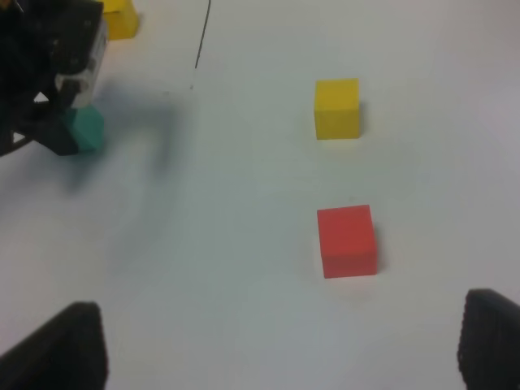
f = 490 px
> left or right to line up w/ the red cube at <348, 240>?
Right
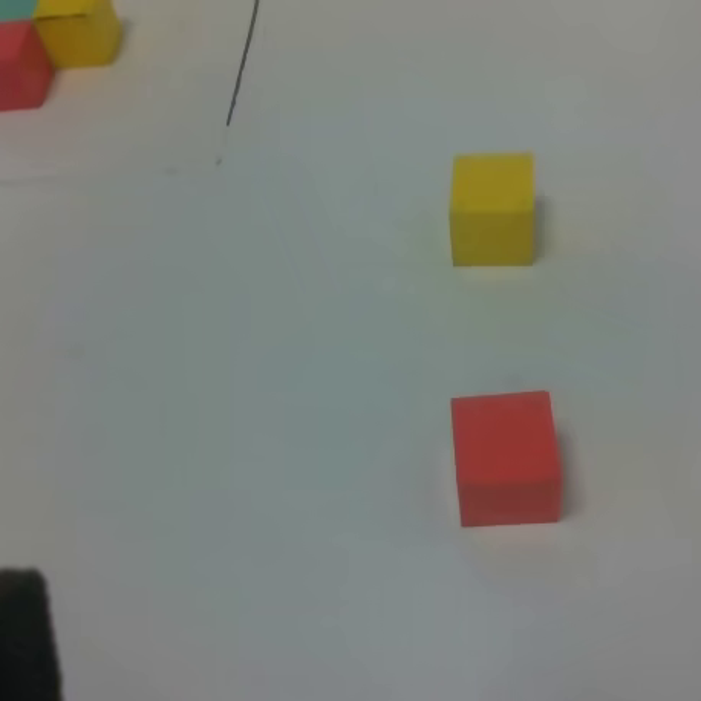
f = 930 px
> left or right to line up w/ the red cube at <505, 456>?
Right
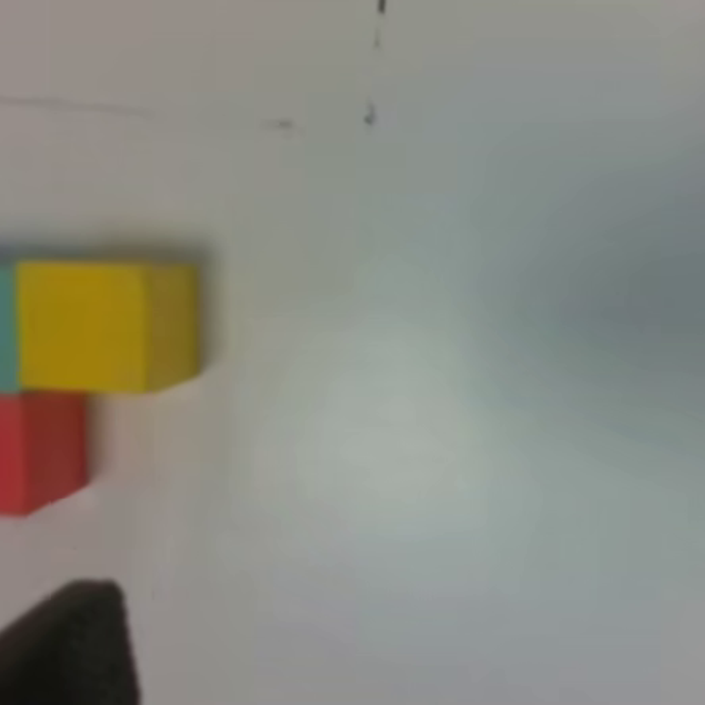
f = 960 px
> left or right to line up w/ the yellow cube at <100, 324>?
Left
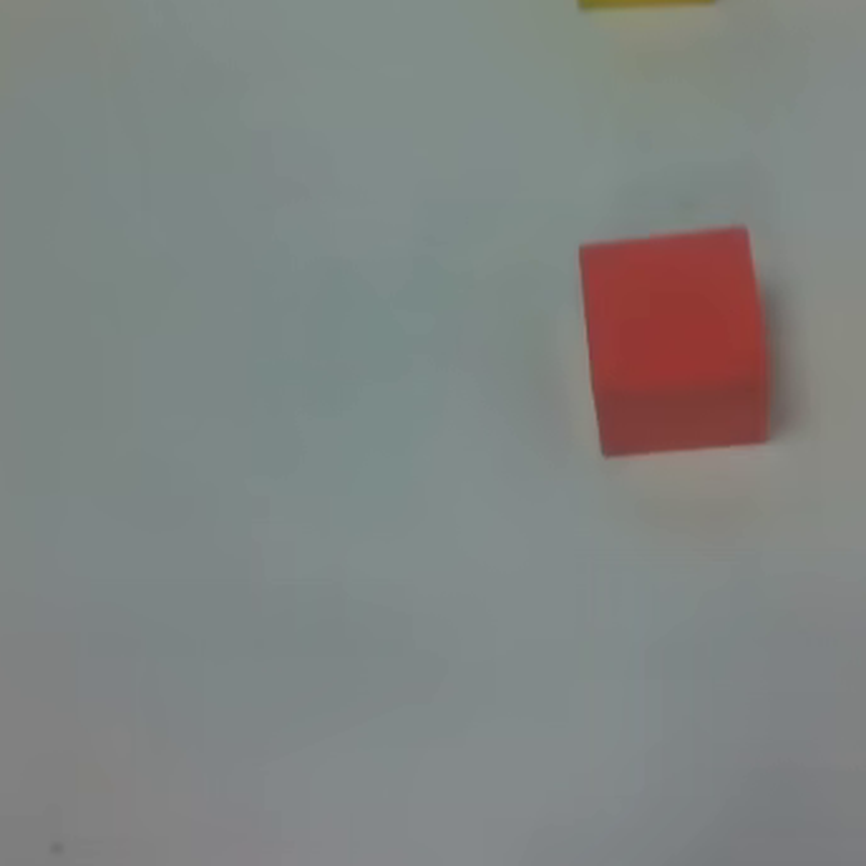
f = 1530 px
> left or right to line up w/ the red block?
Right
